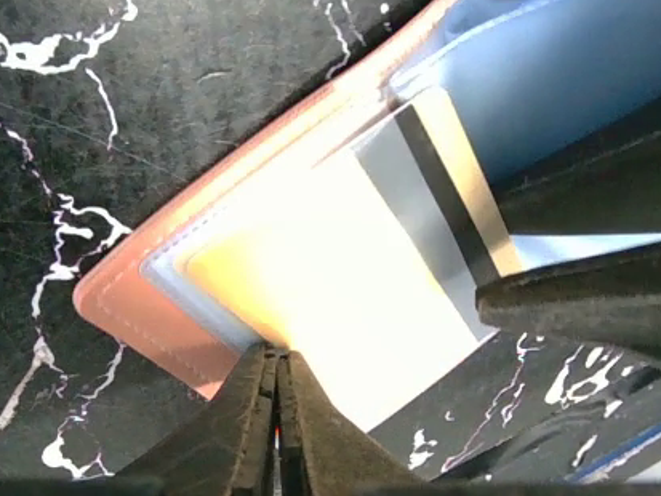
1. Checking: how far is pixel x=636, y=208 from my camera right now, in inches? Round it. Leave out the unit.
6
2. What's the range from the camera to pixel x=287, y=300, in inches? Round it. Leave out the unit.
5
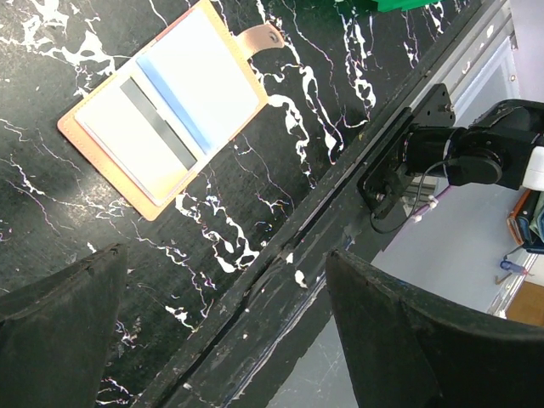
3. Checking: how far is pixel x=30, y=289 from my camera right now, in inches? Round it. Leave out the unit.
3
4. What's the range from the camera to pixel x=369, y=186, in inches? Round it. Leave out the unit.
18
